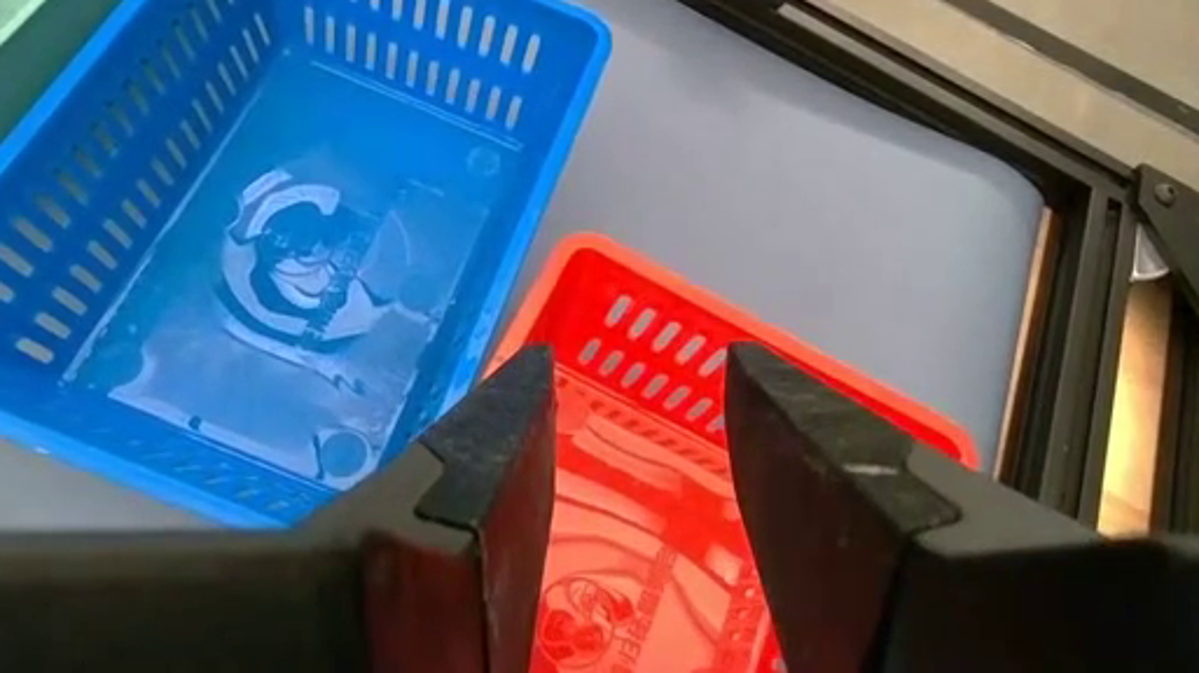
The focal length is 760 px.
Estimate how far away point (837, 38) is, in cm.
28.7
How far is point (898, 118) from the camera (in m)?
0.293
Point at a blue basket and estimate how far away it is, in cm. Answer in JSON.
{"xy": [192, 302], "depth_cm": 21.1}
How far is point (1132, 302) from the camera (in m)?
0.274
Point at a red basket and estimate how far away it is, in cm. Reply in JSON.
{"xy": [650, 606], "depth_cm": 20.4}
